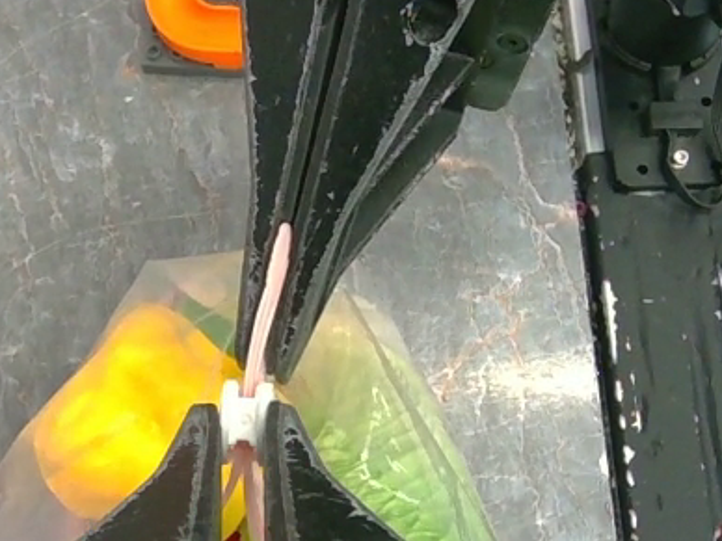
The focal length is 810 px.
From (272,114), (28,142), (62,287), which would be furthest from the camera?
(28,142)

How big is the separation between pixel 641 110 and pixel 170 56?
0.28 metres

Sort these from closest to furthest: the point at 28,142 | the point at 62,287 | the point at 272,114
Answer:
the point at 272,114 → the point at 62,287 → the point at 28,142

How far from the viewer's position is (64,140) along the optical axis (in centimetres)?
49.3

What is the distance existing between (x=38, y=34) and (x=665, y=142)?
1.289 feet

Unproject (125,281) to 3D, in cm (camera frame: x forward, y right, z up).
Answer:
(46.4, -14.0, -0.7)

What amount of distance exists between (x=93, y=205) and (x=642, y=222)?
12.57 inches

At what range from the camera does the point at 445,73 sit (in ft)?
0.52

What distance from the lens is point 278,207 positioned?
152mm

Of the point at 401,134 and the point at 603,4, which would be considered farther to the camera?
the point at 603,4

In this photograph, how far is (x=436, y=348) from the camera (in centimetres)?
45.4

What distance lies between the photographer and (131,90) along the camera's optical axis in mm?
504

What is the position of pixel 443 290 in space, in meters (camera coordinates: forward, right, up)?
(0.465, 0.045, -0.012)

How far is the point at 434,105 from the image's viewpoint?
15.6 cm

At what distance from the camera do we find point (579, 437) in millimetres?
440

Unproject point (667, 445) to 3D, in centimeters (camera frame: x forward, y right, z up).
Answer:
(43.7, 15.8, -9.2)

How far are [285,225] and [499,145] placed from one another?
14.06 inches

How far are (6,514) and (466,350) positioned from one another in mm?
271

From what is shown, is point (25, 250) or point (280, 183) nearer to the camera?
point (280, 183)

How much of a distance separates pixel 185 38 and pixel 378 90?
37.9 cm

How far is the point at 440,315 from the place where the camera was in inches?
18.10

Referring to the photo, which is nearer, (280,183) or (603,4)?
(280,183)

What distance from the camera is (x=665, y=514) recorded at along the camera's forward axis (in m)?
0.43
